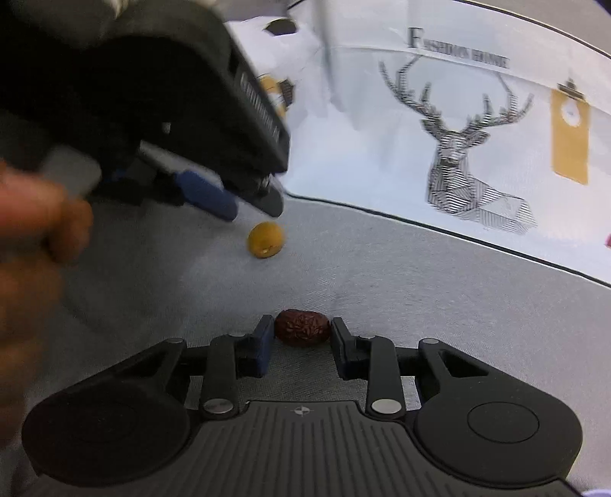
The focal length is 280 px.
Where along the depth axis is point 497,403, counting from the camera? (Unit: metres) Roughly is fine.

0.05

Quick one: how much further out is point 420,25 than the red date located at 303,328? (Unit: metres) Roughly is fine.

0.10

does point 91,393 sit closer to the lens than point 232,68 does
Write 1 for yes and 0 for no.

1

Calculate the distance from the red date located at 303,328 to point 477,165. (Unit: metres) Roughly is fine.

0.26

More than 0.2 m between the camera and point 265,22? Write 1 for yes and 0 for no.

1

